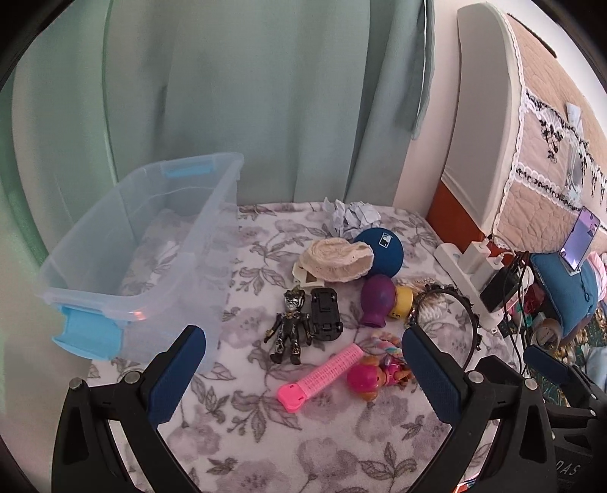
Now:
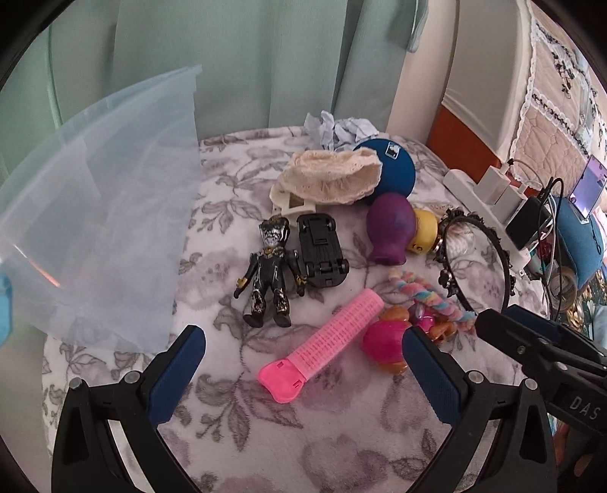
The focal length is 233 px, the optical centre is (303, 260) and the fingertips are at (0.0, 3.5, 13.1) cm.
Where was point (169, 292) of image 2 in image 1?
[214, 333]
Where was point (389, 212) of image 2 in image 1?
[376, 290]
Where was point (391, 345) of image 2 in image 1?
[365, 381]
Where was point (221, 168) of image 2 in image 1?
[254, 237]
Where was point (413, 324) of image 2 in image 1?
[382, 369]
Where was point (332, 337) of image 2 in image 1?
[325, 372]
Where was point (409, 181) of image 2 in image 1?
[397, 263]
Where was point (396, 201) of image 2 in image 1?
[382, 282]
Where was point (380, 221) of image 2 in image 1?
[369, 296]
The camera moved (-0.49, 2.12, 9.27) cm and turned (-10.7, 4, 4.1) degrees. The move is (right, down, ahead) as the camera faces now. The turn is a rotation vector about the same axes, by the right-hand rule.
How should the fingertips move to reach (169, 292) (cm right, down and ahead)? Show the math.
Match in image 1: (214, 333)
Lens distortion: too large to triangulate
Depth by eye ≈ 17.5 cm
Right of the camera ≈ -11.5 cm
Down from the camera ≈ 2.8 cm
From the fingertips = (right, down, depth) - fingertips = (-11.5, 2.8, 17.5) - (0.0, 3.5, 13.1) = (-11.5, -0.7, 4.4) cm
Is that point where the fingertips would close? no
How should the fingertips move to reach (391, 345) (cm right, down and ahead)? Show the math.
Match in image 1: (365, 381)
Lens distortion: large, but it has little effect on this depth
With the camera's turn undone = (365, 381) rotated by (10.7, -4, -4.1) degrees = (350, 325)
Shift in x = 350 - 391 = -41 px
Pixels from centre = 350 - 303 = 47 px
Depth = (focal length * move right - pixels from centre * move ahead) / shift = (233 * (-0.49) - 47 * 9.27) / (-41) = (-114.17 - 435.69) / (-41) = -549.86 / (-41) = 13.4 cm
Right of the camera ≈ 5.6 cm
Down from the camera ≈ 5.4 cm
From the fingertips = (right, down, depth) - fingertips = (5.6, 5.4, 13.4) - (0.0, 3.5, 13.1) = (5.6, 1.9, 0.3) cm
Is that point where the fingertips would close? no
